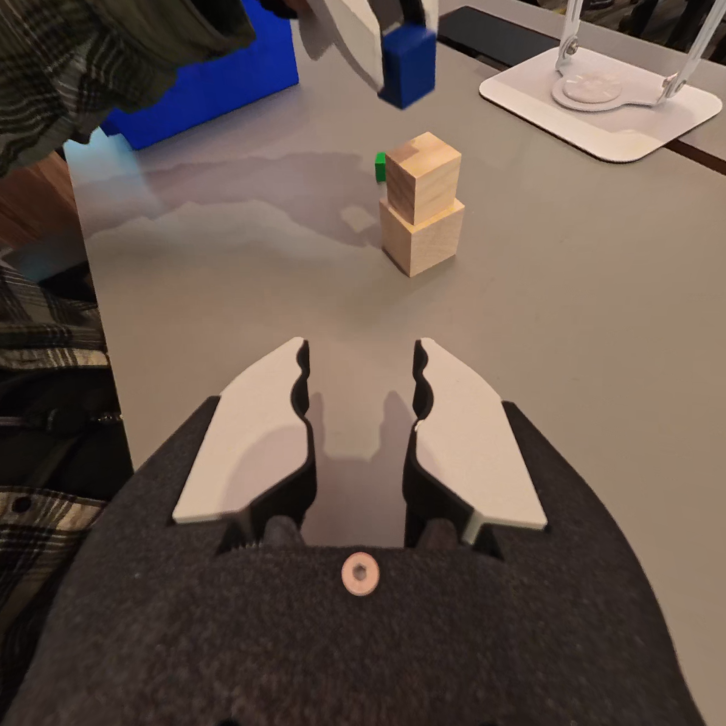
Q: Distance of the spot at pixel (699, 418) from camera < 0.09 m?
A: no
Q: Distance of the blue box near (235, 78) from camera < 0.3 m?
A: no
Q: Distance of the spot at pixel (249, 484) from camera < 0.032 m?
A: no
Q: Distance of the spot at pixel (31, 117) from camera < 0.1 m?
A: no
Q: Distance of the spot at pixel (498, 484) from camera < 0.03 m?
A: no
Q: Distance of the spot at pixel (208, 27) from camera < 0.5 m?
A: yes
